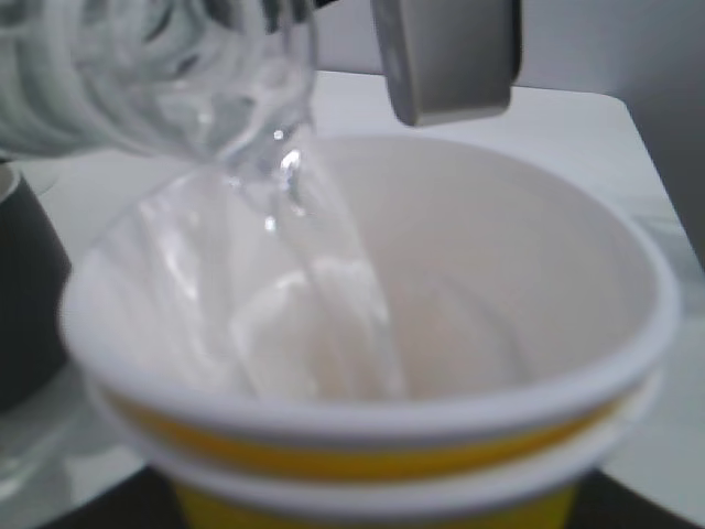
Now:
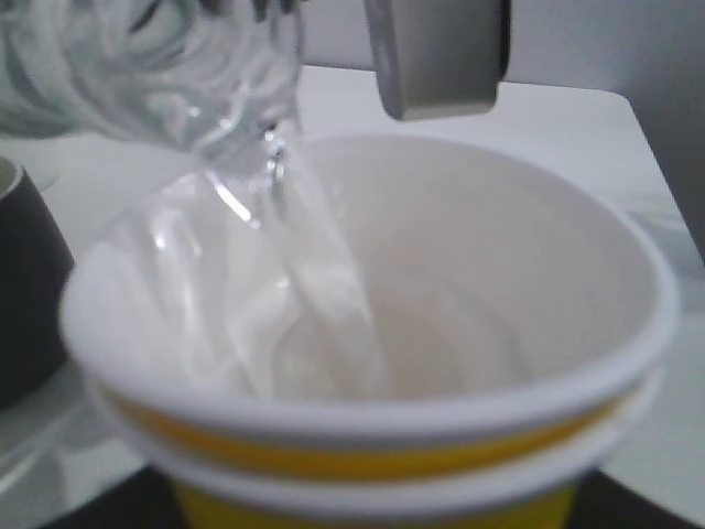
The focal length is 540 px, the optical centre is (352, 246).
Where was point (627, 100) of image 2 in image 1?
[624, 104]
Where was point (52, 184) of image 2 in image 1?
[49, 188]
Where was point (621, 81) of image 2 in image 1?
[618, 84]
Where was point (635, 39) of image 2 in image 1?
[632, 43]
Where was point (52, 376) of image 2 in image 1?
[54, 378]
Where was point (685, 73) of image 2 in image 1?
[682, 77]
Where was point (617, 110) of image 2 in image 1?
[614, 114]
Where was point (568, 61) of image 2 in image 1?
[566, 64]
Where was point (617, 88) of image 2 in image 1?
[614, 92]
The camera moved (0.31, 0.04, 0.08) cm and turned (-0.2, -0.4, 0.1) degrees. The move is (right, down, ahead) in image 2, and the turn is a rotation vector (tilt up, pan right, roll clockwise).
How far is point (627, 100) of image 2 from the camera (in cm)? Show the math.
Same point in image 1: (624, 104)
Lens distortion: small
With the camera's turn undone = (624, 104) rotated by (0.2, 0.4, -0.1) degrees = (629, 101)
Parallax in x = 629 − 627 = 2 px, too small to triangulate
Depth by eye ≈ 53.3 cm
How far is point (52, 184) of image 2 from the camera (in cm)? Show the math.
Same point in image 1: (49, 188)
Lens distortion: small
With the camera's turn undone = (49, 188) rotated by (0.2, 0.4, -0.1) degrees = (54, 187)
Parallax in y = 187 − 184 = 3 px, too small to triangulate
Depth by eye ≈ 38.7 cm
